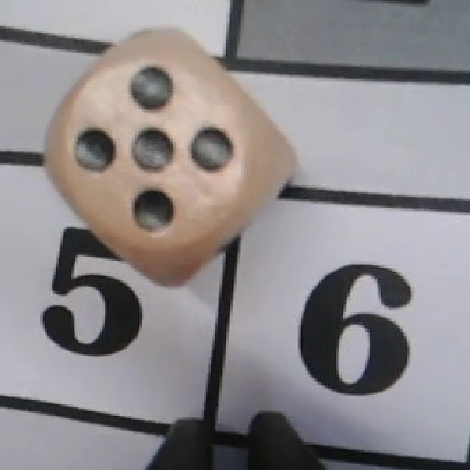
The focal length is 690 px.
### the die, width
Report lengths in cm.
3.0cm

